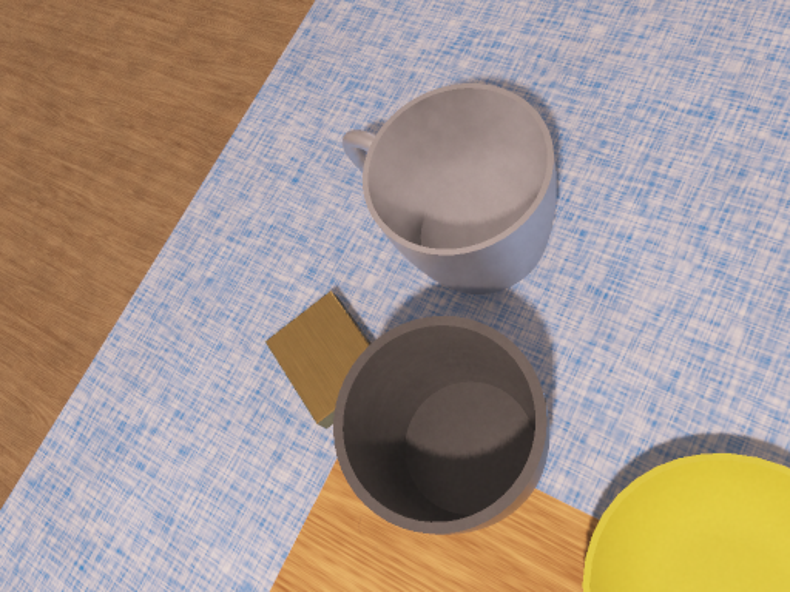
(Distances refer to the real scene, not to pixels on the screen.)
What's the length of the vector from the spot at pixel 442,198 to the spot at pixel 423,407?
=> 5 in
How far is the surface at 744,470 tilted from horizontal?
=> 55°
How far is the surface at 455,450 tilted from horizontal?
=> 0°
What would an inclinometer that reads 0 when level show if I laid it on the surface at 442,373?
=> 80°
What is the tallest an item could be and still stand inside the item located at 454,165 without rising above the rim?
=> 3 in
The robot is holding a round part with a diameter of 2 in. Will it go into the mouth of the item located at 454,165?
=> Yes
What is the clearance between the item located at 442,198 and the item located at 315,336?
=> 2 in
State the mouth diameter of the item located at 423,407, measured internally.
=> 3 in
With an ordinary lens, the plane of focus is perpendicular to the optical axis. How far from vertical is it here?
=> 64°
